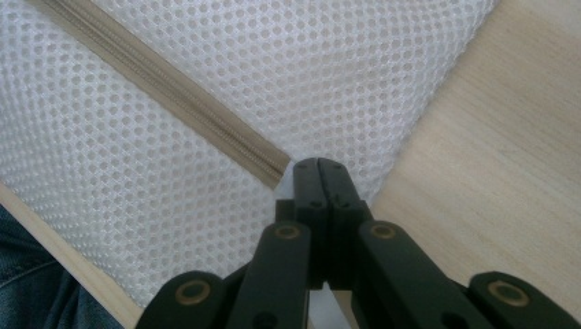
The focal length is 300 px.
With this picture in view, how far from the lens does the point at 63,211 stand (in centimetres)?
11.1

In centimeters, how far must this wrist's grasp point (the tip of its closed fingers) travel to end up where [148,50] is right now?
8.2

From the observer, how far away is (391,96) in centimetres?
10.4

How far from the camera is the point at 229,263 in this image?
9.7 cm

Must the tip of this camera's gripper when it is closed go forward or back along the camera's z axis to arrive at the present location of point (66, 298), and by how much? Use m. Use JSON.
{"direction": "forward", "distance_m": 0.093}

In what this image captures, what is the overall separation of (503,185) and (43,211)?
172mm

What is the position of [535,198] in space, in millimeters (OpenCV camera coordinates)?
(84, 11, 101)

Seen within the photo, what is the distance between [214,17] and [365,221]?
3.66 inches

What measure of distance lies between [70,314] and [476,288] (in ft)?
0.791

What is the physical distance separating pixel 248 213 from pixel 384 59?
72mm

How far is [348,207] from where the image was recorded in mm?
69

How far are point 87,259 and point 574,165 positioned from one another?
0.609 ft

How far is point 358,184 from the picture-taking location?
0.104 meters

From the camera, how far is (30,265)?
20.3 centimetres

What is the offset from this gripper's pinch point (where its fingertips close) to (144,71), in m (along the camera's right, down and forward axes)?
(-0.064, -0.044, 0.001)

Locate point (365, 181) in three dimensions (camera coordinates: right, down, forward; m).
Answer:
(0.026, 0.006, 0.104)

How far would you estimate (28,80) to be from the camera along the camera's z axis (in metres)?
0.111

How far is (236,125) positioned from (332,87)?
0.037 meters

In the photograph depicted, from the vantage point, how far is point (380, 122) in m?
0.103

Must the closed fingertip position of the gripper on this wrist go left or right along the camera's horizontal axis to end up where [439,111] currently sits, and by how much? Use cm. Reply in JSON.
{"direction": "right", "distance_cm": 4.5}

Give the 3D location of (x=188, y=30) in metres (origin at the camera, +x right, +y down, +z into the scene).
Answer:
(-0.038, -0.050, 0.111)

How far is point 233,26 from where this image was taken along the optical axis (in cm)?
11.1
